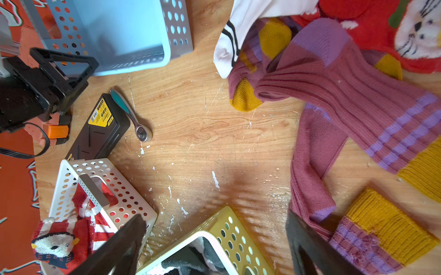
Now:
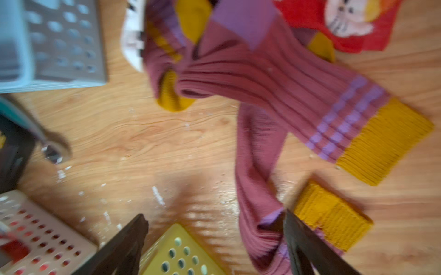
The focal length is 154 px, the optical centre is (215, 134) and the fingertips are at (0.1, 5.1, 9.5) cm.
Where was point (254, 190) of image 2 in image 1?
[309, 183]
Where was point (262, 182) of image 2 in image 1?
[317, 178]
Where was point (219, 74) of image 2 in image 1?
[296, 82]
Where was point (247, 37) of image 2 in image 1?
[323, 56]
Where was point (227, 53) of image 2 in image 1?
[304, 66]
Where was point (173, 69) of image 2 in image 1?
[248, 78]
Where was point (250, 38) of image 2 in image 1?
[325, 57]
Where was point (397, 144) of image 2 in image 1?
out of view
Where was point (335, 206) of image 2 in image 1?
[394, 216]
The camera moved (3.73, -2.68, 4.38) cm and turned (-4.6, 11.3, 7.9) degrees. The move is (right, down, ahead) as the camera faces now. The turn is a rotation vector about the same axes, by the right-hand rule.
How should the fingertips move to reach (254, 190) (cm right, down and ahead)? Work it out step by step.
Same point in image 1: (309, 183)
Lens distortion: small
Corrected for the turn = (309, 183) rotated by (4.6, -11.3, -7.9) degrees = (274, 156)
Parallax in y = 156 - 190 = -34 px
Pixels from centre = 156 - 134 = 22 px
Depth = (focal length * move down - pixels from centre * move ahead) / parallax = (154 * (-2.68) - 22 * 4.38) / (-34) = (-412.72 - 96.36) / (-34) = -509.08 / (-34) = 15.0 cm
Right of the camera ~ 3.7 cm
Down from the camera ~ 5.1 cm
From the fingertips = (right, down, depth) - fingertips = (3.7, 5.1, 15.0) - (0.1, 5.1, 9.5) = (3.6, 0.0, 5.5) cm
Would closing now pinch that exact spot? no
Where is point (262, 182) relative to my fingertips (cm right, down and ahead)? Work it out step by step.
Same point in image 1: (317, 178)
Lens distortion: small
Corrected for the turn = (317, 178) rotated by (4.6, -11.3, -7.9) degrees = (280, 150)
Parallax in y = 150 - 182 = -32 px
Pixels from centre = 150 - 134 = 16 px
Depth = (focal length * move down - pixels from centre * move ahead) / parallax = (154 * (-2.68) - 16 * 4.38) / (-32) = (-412.72 - 70.08) / (-32) = -482.8 / (-32) = 15.1 cm
Right of the camera ~ 4.5 cm
Down from the camera ~ 4.5 cm
From the fingertips = (right, down, depth) - fingertips = (4.5, 4.5, 15.1) - (0.1, 5.1, 9.5) = (4.4, -0.6, 5.6) cm
Would closing now pinch that exact spot? no
